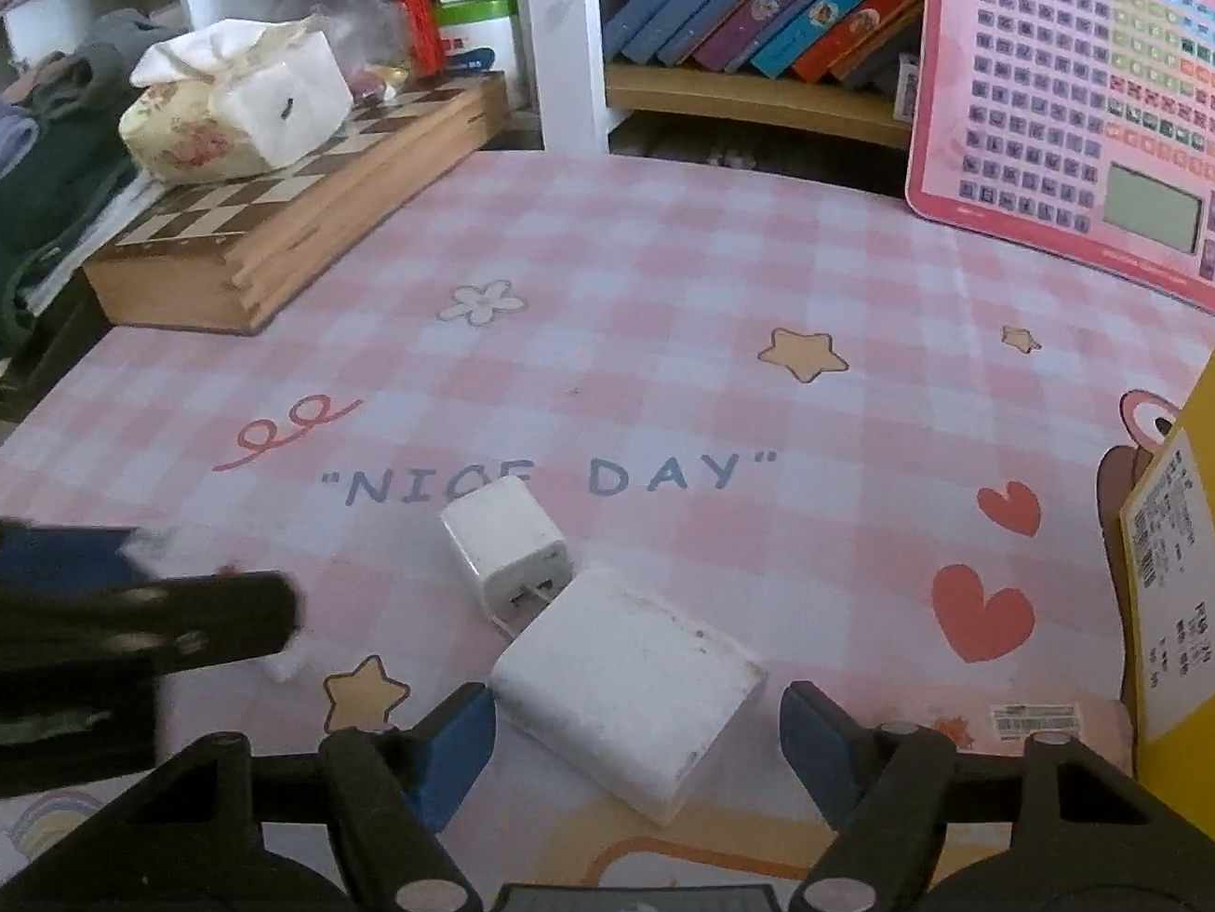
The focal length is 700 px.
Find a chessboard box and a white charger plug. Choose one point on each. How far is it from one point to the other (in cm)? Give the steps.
Chessboard box: at (216, 257), depth ≈ 25.8 cm
White charger plug: at (510, 546), depth ≈ 17.4 cm
Offset in the image plane ≈ 20.5 cm
Depth offset = 25.8 - 17.4 = 8.4 cm
Distance = √(offset in the image plane² + depth offset²) = √(20.5² + 8.4²) = 22.2 cm
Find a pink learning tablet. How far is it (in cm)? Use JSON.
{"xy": [1104, 114], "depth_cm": 27.6}
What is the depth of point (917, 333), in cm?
27.1
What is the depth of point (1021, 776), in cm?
7.5
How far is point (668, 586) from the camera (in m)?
0.195
